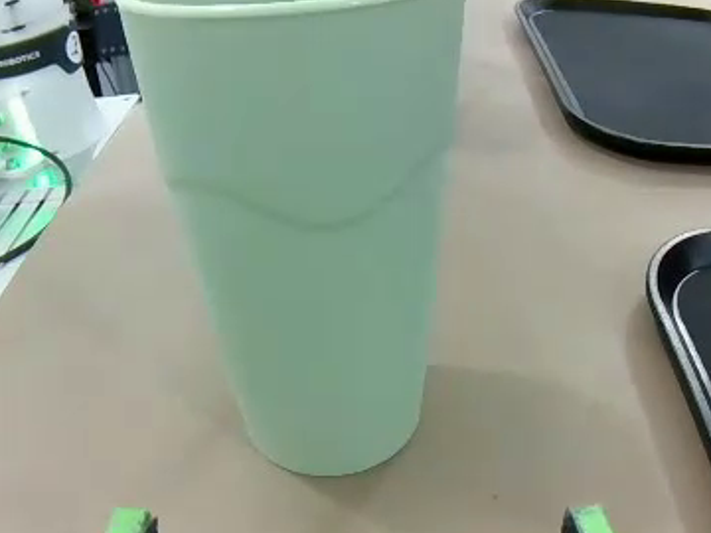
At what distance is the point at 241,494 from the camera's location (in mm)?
232

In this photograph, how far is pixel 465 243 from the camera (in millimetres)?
346

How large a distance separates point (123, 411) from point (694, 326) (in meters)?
0.239

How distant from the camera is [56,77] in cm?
70.9

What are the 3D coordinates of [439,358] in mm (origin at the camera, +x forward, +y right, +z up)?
(282, 33, -37)

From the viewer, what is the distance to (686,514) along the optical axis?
8.30 inches

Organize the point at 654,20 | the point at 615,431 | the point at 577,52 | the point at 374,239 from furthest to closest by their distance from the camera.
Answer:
the point at 654,20 > the point at 577,52 > the point at 615,431 > the point at 374,239

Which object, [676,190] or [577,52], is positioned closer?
[676,190]

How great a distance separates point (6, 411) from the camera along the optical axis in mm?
269

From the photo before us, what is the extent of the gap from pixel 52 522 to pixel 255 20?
186 mm

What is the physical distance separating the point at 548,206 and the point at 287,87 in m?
0.254

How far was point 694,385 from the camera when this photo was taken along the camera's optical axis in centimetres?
24.0

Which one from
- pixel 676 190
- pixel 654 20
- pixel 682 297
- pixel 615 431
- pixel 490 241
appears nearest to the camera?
pixel 615 431

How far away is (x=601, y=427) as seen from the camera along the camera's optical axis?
246 mm

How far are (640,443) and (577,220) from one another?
15.1 centimetres

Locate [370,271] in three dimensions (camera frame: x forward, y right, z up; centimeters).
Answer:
(18.4, 0.4, -0.1)

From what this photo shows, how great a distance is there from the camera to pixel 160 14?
14.0 cm

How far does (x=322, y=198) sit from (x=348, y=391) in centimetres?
6.9

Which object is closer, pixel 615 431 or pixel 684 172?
pixel 615 431

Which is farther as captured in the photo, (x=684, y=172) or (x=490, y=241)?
(x=684, y=172)

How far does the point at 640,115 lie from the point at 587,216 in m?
0.146

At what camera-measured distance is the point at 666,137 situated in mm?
430

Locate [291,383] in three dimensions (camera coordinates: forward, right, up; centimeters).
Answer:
(20.6, -1.9, -3.4)
